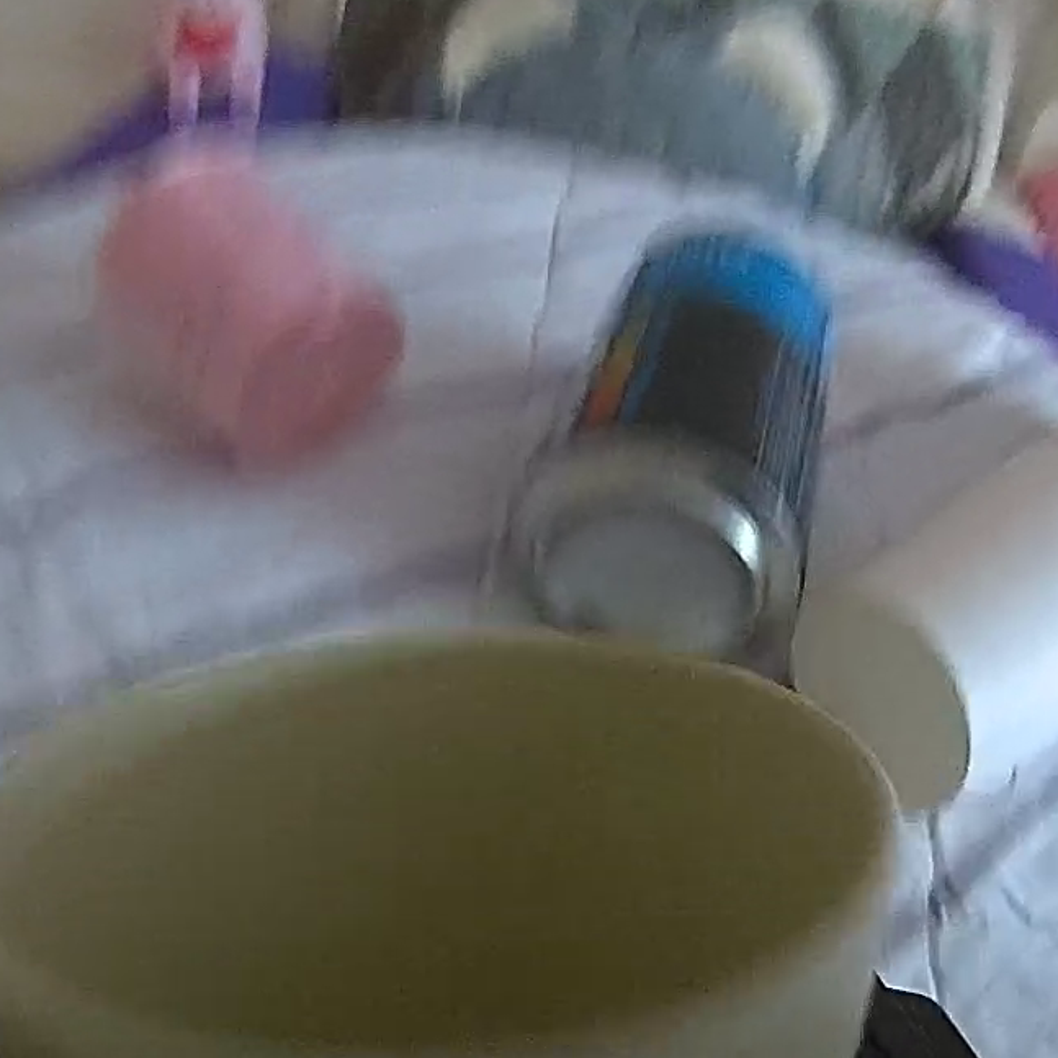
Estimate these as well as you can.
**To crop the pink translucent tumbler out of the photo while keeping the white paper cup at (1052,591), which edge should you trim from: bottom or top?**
top

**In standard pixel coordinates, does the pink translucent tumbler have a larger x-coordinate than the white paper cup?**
no

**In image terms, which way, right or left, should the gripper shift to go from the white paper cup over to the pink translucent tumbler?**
left

